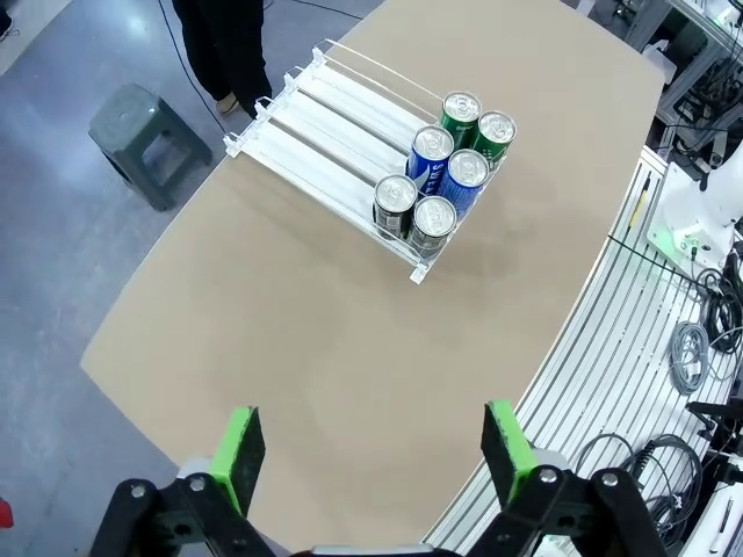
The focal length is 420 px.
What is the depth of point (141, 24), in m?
1.790
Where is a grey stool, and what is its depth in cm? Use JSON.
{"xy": [135, 116], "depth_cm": 119.0}
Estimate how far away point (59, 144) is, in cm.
161.8
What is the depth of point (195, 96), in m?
1.678
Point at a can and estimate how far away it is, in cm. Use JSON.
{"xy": [432, 150], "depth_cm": 49.2}
